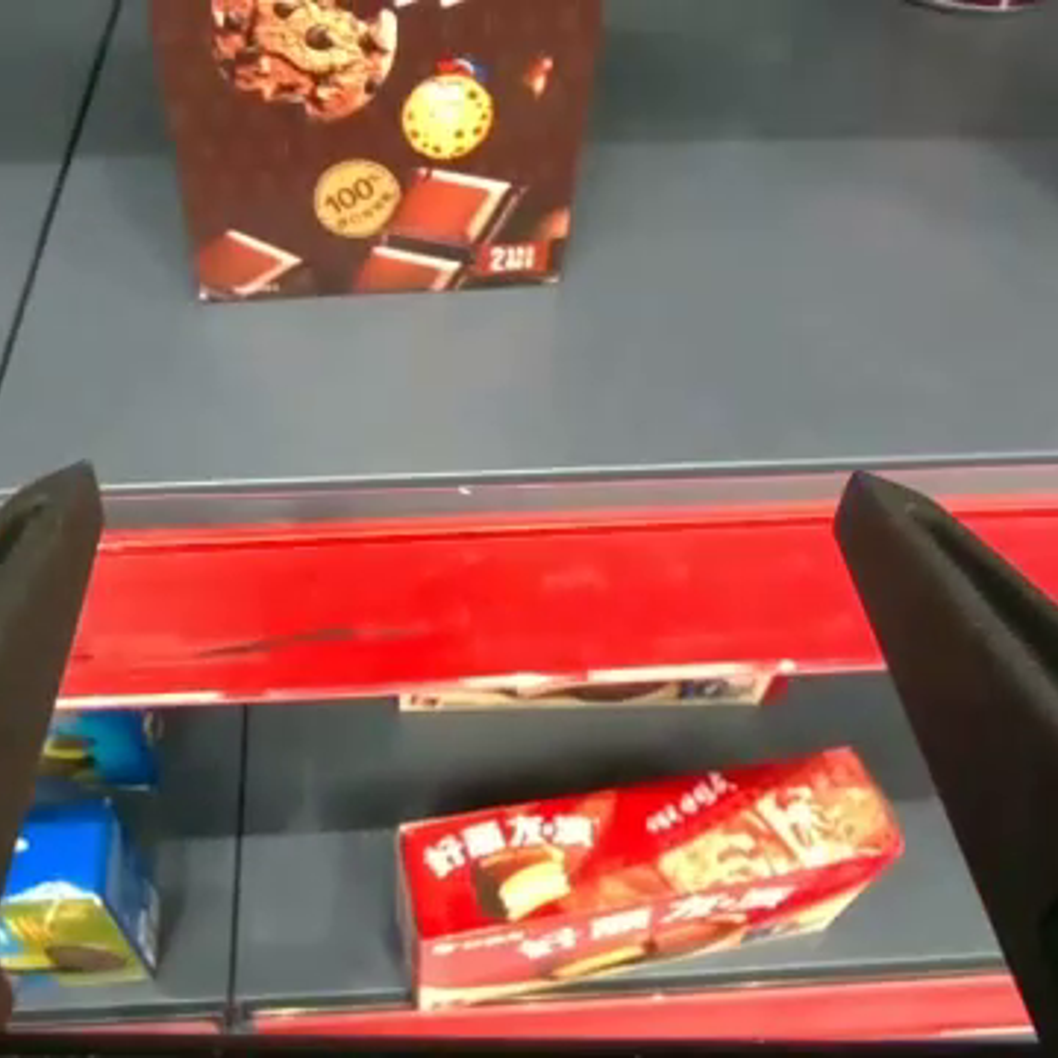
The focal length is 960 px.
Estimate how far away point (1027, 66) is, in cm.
30.9
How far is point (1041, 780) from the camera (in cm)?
8.4
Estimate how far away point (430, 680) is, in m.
0.204
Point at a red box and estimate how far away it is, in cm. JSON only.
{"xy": [650, 865], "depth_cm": 43.4}
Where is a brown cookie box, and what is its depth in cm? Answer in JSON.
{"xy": [374, 145], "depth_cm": 20.5}
